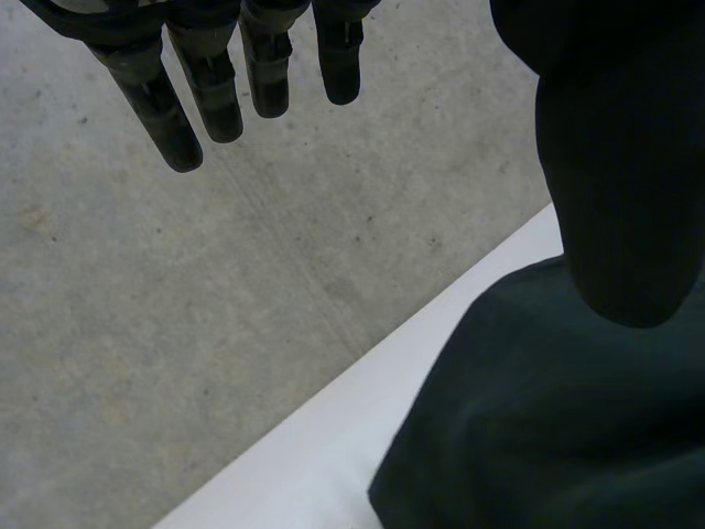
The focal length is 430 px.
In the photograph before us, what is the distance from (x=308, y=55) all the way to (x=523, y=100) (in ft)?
1.370

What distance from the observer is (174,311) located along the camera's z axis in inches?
23.00

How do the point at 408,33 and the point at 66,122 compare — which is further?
the point at 408,33

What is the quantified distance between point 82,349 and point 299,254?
1.015ft

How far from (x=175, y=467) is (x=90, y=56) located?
0.562 metres

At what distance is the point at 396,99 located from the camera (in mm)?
725

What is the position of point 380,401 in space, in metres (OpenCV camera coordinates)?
(0.030, 0.147, 0.477)

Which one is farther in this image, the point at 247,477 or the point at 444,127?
the point at 444,127

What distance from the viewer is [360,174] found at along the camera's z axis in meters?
0.693

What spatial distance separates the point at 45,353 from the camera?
1.742 ft

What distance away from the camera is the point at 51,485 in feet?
1.712

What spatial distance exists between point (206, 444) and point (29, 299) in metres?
0.290

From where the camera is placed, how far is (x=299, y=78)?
26.43 inches

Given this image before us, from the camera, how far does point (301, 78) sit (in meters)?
0.673

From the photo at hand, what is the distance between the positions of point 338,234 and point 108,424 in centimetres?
40.4

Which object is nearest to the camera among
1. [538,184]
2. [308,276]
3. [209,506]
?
[209,506]

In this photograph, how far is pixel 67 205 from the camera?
55.2 cm

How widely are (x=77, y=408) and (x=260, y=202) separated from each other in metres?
0.358

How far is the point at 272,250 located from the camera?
25.03 inches

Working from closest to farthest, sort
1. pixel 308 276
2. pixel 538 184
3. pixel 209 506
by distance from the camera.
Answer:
pixel 209 506 < pixel 308 276 < pixel 538 184

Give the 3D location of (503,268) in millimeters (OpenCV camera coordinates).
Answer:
(219, 0, 630)

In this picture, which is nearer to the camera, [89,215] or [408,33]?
[89,215]

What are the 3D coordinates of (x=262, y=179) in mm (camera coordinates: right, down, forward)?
(-134, -132, 640)
